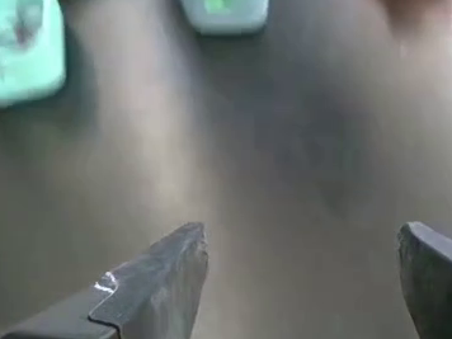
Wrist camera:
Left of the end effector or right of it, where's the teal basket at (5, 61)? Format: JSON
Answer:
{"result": "left"}
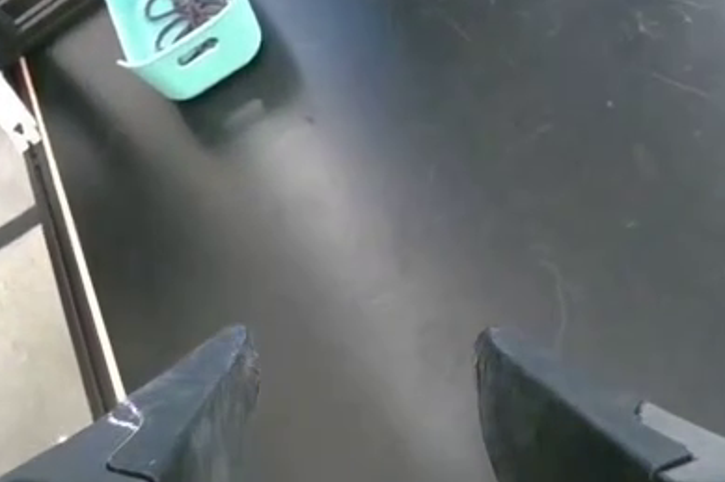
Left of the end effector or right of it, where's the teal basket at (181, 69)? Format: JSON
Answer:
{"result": "left"}
